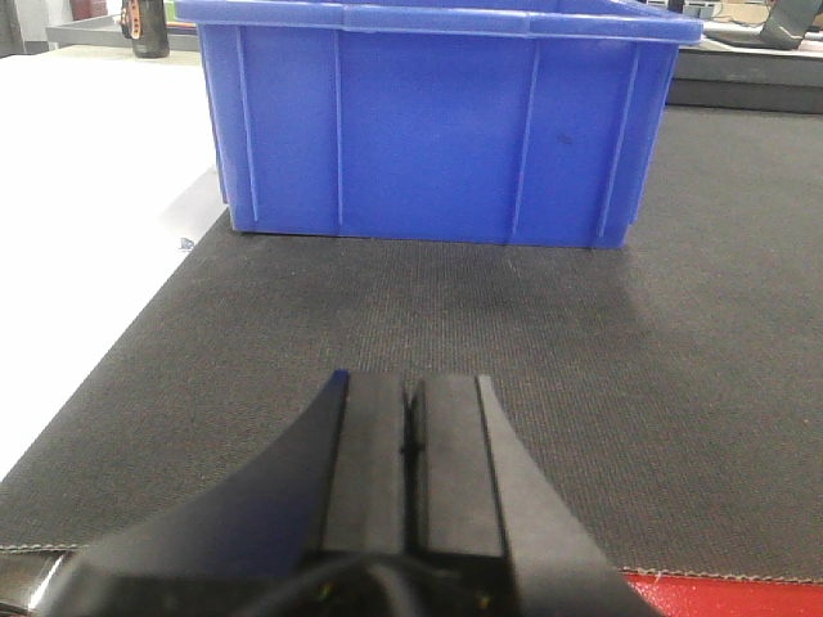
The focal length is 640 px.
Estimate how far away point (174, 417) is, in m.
0.308
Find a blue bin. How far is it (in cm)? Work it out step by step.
Location: (432, 122)
Edges: (211, 124), (659, 124)
Span in the image = 659 − 211 = 448 px
Real span ≈ 31.8 cm
Depth = focal length × real span ÷ span in the image = 640 × 31.8 ÷ 448 = 45.4 cm
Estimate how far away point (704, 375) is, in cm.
35.2
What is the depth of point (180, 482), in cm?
27.1
